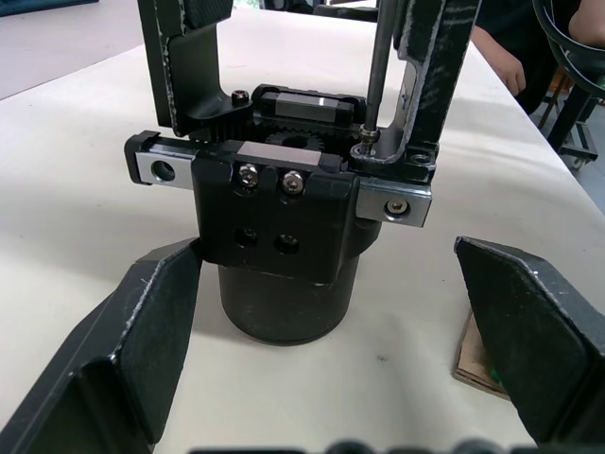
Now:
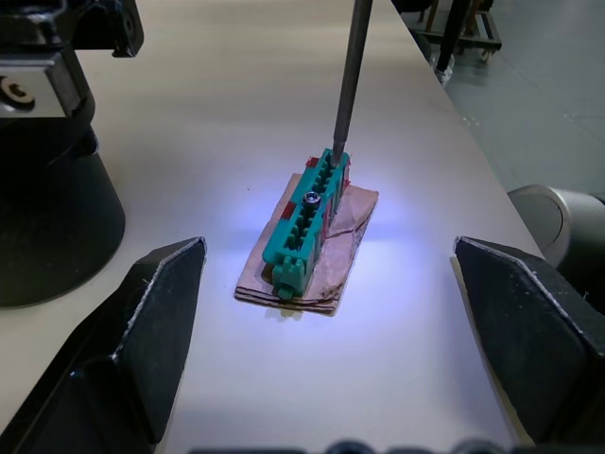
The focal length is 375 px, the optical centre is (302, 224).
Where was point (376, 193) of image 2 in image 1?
hidden
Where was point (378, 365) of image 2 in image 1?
out of view
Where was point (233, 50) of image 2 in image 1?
hidden
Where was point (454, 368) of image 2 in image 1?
out of view
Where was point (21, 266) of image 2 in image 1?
[309, 318]
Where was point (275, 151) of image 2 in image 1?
hidden
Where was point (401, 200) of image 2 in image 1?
hidden
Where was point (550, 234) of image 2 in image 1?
out of view
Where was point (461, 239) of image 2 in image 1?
on the gripper
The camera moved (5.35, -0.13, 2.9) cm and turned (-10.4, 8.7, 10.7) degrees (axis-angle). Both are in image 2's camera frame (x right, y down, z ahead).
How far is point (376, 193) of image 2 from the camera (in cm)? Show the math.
Match in image 1: hidden, so can't triangulate
Depth by eye ≈ 12.0 cm
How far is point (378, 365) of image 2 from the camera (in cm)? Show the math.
Match in image 1: out of view, so can't triangulate
Depth by eye ≈ 8.5 cm
